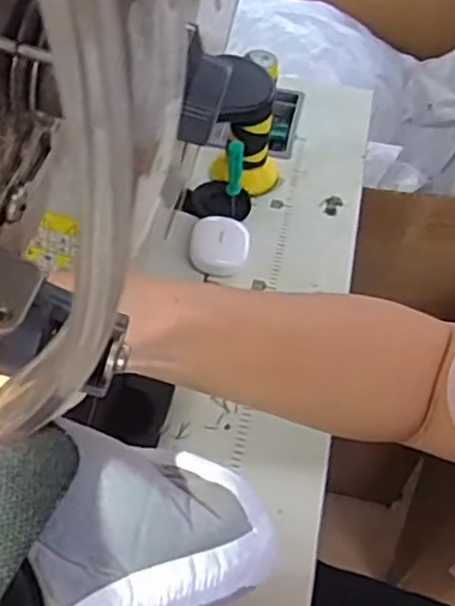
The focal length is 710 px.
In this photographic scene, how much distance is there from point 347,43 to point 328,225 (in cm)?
56.8

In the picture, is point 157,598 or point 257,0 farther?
point 257,0

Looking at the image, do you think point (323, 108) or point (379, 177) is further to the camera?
point (379, 177)

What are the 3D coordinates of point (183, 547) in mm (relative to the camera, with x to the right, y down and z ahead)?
(-16, 88, 258)

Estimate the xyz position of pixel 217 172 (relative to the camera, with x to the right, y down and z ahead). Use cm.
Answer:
(-0.9, -12.0, 64.7)

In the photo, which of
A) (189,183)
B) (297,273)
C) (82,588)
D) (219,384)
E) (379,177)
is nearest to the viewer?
(82,588)

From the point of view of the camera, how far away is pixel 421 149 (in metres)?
1.232

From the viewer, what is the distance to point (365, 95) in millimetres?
740

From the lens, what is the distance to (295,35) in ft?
3.351

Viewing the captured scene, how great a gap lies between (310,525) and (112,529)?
0.733 ft

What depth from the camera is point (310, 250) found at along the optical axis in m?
0.604

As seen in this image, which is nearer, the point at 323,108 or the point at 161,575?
the point at 161,575

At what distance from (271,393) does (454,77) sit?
0.999 meters

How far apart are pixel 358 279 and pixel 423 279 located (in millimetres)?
74

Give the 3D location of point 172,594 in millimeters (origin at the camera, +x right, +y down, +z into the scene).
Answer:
(-20, 103, 253)

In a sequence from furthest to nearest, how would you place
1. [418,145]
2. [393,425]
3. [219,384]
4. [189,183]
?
[418,145], [189,183], [393,425], [219,384]

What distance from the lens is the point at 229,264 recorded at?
1.855 ft

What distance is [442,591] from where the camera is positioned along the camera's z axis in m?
0.995

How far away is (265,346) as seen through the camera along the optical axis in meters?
0.331

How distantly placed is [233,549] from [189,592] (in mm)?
22

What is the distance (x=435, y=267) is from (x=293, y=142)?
0.818ft

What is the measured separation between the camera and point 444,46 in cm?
136.6

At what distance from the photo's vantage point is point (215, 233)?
0.576 metres
